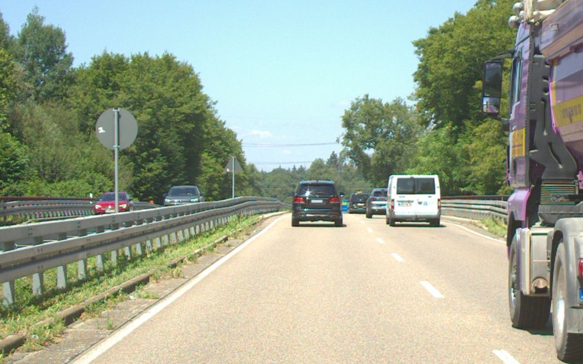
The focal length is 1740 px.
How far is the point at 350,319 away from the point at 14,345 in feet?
18.6

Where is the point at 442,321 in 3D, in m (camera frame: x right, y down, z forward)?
(1.72, 1.57, 19.60)

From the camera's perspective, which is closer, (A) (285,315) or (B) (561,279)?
(B) (561,279)

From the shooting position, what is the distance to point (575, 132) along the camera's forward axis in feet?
55.1

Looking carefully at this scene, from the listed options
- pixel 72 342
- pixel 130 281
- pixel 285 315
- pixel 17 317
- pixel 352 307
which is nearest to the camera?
pixel 72 342

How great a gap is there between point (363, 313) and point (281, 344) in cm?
424

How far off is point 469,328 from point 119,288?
6.24m

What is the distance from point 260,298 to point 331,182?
133 ft

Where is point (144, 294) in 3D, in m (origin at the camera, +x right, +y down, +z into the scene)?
(-2.01, 1.53, 23.68)

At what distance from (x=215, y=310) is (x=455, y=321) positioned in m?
3.15

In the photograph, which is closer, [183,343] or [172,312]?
[183,343]

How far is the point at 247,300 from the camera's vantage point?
2308cm

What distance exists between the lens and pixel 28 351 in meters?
15.2

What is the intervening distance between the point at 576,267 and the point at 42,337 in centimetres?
506

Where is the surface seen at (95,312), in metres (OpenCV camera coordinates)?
(-2.19, 1.44, 19.40)

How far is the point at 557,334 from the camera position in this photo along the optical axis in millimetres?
17368

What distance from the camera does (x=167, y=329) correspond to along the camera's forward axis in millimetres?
18266

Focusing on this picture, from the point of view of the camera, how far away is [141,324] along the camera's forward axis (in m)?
19.1

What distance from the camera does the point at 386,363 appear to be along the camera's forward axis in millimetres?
14994

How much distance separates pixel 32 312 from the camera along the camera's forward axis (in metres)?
18.8

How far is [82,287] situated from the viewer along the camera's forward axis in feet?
75.5

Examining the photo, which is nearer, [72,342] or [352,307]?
[72,342]

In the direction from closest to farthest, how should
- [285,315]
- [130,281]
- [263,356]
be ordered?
[263,356] → [285,315] → [130,281]
